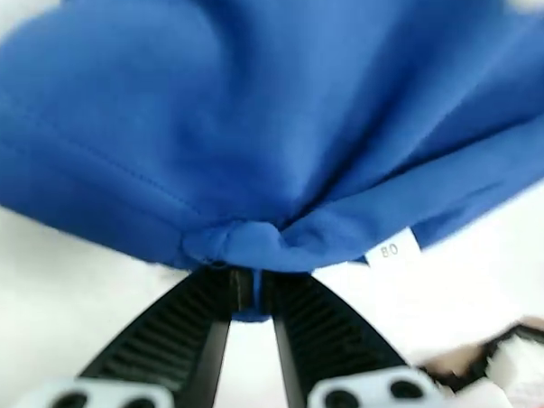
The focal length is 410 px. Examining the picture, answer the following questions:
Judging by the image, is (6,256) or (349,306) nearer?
(349,306)

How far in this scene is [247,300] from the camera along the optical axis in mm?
124

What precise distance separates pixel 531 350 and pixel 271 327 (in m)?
0.142

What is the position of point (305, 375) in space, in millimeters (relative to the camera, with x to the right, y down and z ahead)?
(7, 35, 83)

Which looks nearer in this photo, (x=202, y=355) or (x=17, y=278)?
(x=202, y=355)

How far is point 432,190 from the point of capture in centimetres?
12.7

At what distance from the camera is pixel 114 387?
0.074 meters

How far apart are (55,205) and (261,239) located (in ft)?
0.187

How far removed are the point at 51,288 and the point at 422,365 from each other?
0.184 meters

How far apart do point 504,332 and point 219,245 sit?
175 millimetres

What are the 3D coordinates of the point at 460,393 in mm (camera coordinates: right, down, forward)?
(102, 102, 220)

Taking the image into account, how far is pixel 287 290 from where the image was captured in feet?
0.373

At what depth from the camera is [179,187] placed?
0.395 ft

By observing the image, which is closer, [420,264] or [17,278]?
[17,278]

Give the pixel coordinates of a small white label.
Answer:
(388, 252)

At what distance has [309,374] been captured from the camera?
8.3 centimetres

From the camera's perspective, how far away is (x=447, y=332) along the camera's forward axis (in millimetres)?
204

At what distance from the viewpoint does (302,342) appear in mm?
93
